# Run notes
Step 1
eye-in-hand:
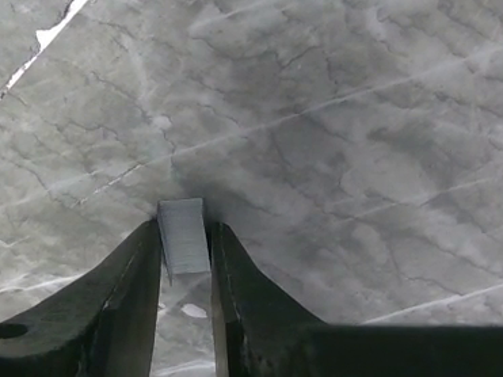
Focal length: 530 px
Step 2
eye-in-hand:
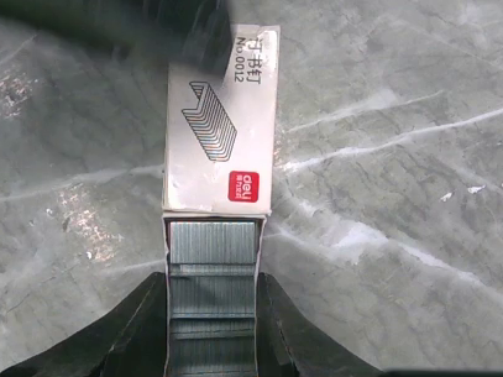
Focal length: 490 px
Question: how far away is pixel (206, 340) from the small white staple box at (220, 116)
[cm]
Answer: 6.5 cm

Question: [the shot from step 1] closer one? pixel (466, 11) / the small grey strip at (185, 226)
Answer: Pixel (466, 11)

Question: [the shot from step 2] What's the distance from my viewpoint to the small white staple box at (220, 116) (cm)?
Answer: 13.7 cm

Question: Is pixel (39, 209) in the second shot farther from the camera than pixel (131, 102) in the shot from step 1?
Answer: Yep

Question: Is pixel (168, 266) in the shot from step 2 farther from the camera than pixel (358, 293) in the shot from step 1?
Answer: Nope

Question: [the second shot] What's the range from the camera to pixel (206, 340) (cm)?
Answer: 14.0 cm

